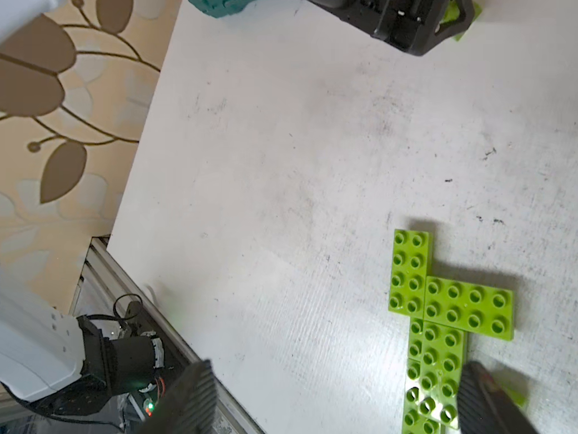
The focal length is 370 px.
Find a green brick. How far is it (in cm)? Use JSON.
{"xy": [467, 307], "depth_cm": 27.2}
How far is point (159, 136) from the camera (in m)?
0.618
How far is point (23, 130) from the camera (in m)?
0.627
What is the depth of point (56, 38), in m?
0.623
